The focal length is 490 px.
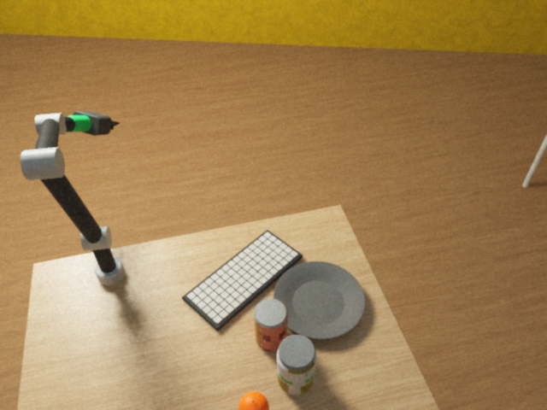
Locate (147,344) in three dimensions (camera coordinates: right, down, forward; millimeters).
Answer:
(-289, 320, 1133)

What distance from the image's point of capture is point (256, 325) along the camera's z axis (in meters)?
1.062

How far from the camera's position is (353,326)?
1131 millimetres

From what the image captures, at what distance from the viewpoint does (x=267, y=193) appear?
2669 millimetres

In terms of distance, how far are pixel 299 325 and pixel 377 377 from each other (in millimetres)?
205

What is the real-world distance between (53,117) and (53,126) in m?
0.105

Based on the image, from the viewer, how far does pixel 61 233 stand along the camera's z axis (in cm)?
248.5

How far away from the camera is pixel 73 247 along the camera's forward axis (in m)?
2.422

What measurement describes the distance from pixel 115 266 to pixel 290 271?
0.438m

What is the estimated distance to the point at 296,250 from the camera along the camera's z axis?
1302mm

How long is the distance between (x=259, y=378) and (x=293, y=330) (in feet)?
0.456

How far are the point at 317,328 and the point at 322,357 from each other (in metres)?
0.069

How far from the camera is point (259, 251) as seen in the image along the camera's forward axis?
1297mm

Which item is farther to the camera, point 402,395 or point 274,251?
point 274,251

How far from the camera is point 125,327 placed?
116.4 cm

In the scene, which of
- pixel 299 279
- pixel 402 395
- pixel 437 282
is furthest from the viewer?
pixel 437 282

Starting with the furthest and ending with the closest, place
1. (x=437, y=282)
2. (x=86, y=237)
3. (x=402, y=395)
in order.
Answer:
(x=437, y=282) → (x=86, y=237) → (x=402, y=395)

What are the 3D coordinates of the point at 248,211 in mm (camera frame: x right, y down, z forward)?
(-131, 33, 2578)

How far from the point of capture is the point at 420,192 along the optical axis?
2.661m

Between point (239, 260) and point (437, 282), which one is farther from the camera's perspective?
point (437, 282)

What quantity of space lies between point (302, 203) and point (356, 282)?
4.626ft

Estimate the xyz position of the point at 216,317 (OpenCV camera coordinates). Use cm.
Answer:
(-13.4, 26.4, 116.1)
